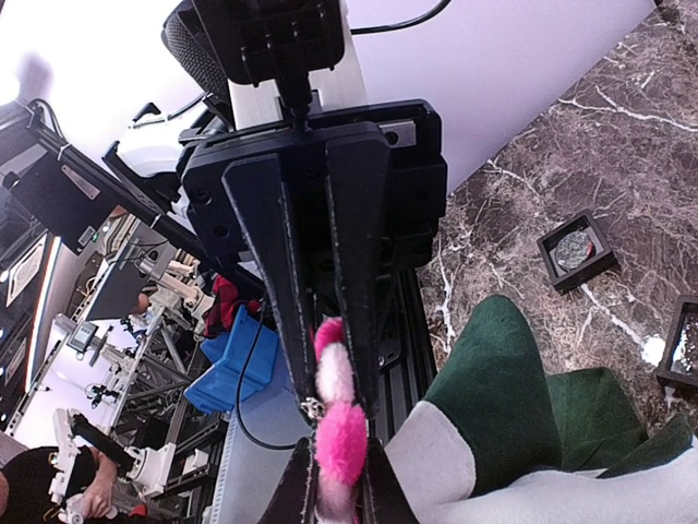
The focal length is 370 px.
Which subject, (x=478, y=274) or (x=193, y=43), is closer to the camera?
(x=193, y=43)

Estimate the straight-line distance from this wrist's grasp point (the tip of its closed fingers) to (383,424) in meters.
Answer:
0.36

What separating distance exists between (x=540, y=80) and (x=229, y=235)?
0.57 m

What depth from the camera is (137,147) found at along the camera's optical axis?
0.34 meters

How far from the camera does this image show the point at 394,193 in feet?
0.47

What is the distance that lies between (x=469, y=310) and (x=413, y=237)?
1.004ft

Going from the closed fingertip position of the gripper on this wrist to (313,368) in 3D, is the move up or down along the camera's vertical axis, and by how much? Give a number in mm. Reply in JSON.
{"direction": "up", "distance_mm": 26}

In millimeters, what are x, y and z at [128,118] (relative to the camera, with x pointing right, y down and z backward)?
(-384, -262, -571)

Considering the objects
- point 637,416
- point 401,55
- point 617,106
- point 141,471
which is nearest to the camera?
point 637,416

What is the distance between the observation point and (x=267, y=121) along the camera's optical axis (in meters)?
0.14

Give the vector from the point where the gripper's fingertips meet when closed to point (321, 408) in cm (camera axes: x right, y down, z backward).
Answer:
(-0.4, -1.8, 1.2)

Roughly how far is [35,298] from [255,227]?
5.39 meters

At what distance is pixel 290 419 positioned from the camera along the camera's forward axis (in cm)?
57.7

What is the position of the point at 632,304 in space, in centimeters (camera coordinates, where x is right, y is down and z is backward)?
(25.5, 3.6, -25.5)

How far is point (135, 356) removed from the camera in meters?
3.00

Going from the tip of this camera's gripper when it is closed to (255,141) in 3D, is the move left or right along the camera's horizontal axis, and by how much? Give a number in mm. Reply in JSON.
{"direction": "left", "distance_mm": 29}

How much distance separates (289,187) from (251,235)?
24mm

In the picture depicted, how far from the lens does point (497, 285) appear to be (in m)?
0.41

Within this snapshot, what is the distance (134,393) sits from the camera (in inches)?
117.89

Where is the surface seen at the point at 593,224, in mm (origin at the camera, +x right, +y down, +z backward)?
(255, -38, -313)

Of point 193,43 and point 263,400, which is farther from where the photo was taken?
point 263,400

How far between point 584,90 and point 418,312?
1.420 ft

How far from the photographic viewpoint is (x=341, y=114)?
0.13 m

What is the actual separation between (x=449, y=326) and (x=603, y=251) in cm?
20.3

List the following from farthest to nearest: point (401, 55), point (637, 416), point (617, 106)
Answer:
1. point (401, 55)
2. point (617, 106)
3. point (637, 416)

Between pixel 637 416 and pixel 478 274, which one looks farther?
pixel 478 274

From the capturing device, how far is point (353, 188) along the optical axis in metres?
0.10
